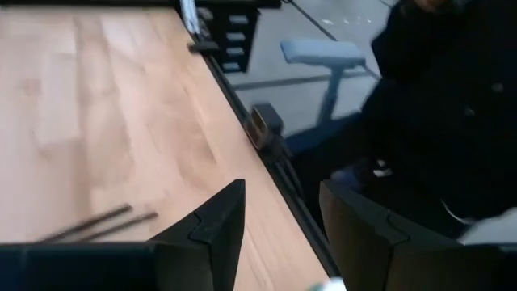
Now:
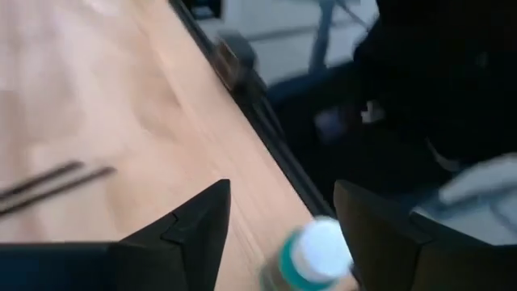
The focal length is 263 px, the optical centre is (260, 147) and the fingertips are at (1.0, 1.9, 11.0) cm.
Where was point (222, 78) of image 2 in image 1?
[251, 137]
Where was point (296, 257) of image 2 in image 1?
out of view
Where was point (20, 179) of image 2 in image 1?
[84, 218]
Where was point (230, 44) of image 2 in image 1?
[262, 113]
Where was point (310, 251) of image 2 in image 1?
out of view
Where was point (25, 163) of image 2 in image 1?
[88, 205]
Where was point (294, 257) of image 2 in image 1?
out of view
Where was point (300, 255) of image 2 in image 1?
out of view
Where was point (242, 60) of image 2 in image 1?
[271, 127]
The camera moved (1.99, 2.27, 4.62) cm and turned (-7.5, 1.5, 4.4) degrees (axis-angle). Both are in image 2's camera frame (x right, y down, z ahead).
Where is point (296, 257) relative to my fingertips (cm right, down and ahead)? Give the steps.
Same point in image 1: out of view, so can't triangulate
Depth ≈ 13.1 cm
Right of the camera = (x − centre x) × depth / focal length = (296 − 260) × 13.1 / 263 = 1.8 cm
Down from the camera = (y − centre y) × depth / focal length = (257 − 147) × 13.1 / 263 = 5.5 cm
Offset = (right, down, depth) − fingertips = (1.8, 5.5, 13.1) − (1.0, 1.9, 11.0) = (0.8, 3.6, 2.1) cm
Between the fingers? no
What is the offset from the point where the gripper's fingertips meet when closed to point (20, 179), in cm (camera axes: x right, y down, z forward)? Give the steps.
Same point in image 1: (84, 218)
Lens distortion: small
Corrected for the turn = (84, 218) rotated by (7.5, -1.5, -4.4) degrees = (84, 196)
Parallax in x = 84 − 20 = 64 px
Pixels from centre = 84 − 260 = -176 px
Depth = (focal length × move right − pixels from centre × move ahead) / parallax = (263 × 1.99 − (-176) × 4.62) / 64 = (523.37 − (-813.12)) / 64 = 1336.49 / 64 = 20.9 cm
Right of the camera ≈ -19.4 cm
Down from the camera ≈ 2.6 cm
Offset = (right, down, depth) − fingertips = (-19.4, 2.6, 20.9) − (1.0, 1.9, 11.0) = (-20.4, 0.7, 9.9) cm
Between the fingers? no
